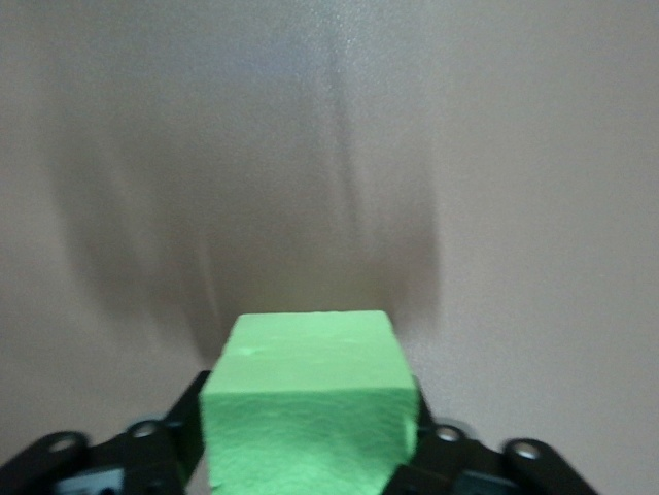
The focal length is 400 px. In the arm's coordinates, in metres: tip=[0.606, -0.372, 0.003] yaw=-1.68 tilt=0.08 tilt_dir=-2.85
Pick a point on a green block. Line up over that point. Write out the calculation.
Green block: pixel (304, 403)
Where the gripper would land: (308, 392)
Offset right in the image: about 0.002 m
Offset up in the image: about 0.031 m, ignoring height (the point only appears below the landing spot because of the viewpoint)
Image right, in the arm's axes = (cos(yaw), sin(yaw)) = (cos(-1.68), sin(-1.68)) = (-0.109, -0.994)
Image up, in the arm's axes = (-sin(yaw), cos(yaw)) = (0.994, -0.109)
Move = offset right * image right + offset up * image up = 0.002 * (-0.109, -0.994) + 0.031 * (0.994, -0.109) = (0.031, -0.005) m
New position = tip + move = (0.606, -0.372) + (0.031, -0.005) = (0.637, -0.377) m
Length of the move = sqrt(0.031^2 + (-0.005)^2) = 0.031 m
Already lined up (within 0.02 m)? 0.031 >= 0.02, so no
